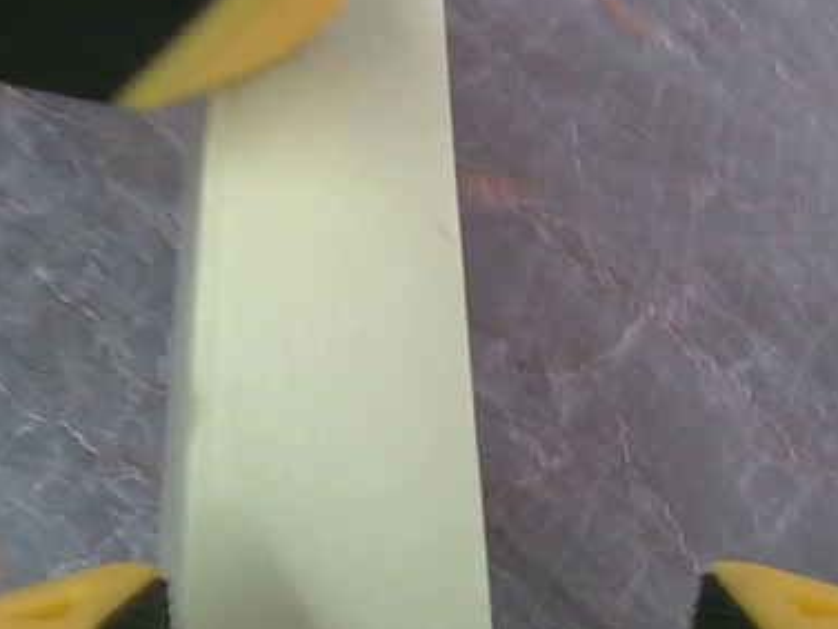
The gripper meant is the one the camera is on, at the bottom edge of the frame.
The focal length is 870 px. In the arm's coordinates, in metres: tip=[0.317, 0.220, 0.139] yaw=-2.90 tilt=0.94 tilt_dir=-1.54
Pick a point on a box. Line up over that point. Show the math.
Box: at (321, 418)
Where the gripper would land: (384, 621)
Error right in the picture ~ -0.010 m
Error up in the picture ~ 0.027 m
Picture right, in the arm's axes = (cos(yaw), sin(yaw)) = (cos(-2.90), sin(-2.90)) = (-0.971, -0.239)
Picture up, in the arm's axes = (-sin(yaw), cos(yaw)) = (0.239, -0.971)
Move = error right * picture right + error up * picture up = -0.010 * (-0.971, -0.239) + 0.027 * (0.239, -0.971) = (0.016, -0.024) m
Target = tip + move = (0.317, 0.220) + (0.016, -0.024) = (0.333, 0.196) m
Distance to move = sqrt(0.016**2 + (-0.024)**2) = 0.029 m
Lined up before moving (within 0.02 m)? 0.029 >= 0.02, so no
